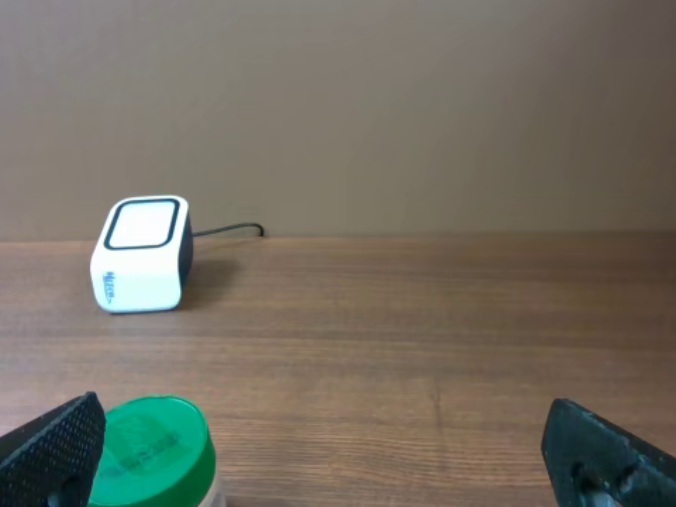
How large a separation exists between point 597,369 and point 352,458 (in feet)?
0.72

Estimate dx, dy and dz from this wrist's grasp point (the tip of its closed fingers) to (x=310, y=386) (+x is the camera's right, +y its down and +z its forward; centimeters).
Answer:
(-1.9, 7.2, 27.3)

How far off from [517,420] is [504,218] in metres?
0.35

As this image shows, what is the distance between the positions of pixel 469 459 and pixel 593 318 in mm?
225

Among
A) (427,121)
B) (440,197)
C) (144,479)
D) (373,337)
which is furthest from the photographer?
(440,197)

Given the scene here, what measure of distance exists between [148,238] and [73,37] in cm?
27.1

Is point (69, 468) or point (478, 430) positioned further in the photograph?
point (478, 430)

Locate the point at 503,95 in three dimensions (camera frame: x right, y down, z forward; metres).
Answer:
(0.197, -0.189, 0.549)

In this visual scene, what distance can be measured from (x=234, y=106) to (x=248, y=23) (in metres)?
0.10

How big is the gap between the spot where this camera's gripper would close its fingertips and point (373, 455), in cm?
23.5

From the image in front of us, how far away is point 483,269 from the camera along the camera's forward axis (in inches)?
21.23

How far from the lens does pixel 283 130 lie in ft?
1.88

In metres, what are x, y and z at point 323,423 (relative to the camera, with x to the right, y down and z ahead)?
(-0.011, 0.123, 0.332)

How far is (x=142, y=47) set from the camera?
0.53m

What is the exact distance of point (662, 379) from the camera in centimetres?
36.9

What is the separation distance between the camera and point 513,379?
370 mm

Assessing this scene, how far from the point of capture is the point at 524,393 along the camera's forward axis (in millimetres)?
355

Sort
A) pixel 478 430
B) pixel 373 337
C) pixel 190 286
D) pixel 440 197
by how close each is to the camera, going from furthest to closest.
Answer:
pixel 440 197 > pixel 190 286 > pixel 373 337 > pixel 478 430

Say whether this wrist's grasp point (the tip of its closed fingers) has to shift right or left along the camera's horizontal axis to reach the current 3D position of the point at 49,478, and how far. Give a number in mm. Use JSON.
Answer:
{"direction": "left", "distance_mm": 46}

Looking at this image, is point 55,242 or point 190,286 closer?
point 190,286

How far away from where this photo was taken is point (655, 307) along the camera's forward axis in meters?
0.46

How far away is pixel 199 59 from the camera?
53.6cm

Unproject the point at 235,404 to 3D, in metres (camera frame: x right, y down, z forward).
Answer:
(-0.079, 0.117, 0.351)

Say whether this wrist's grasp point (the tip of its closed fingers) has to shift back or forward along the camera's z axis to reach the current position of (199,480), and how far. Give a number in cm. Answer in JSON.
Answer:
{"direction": "forward", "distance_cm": 10.8}

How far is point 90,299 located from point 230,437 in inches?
10.87

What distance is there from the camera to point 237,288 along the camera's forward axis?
51.1 cm

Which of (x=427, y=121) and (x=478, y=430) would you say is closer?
(x=478, y=430)
